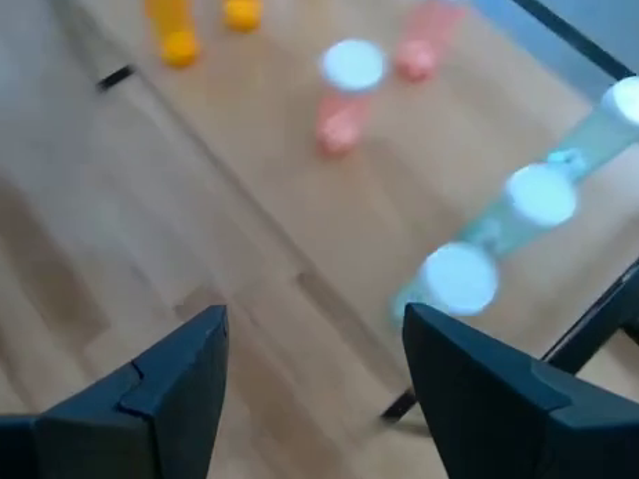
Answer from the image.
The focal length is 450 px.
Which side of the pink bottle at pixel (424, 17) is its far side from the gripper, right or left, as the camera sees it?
right
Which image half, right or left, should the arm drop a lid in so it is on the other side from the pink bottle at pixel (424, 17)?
left
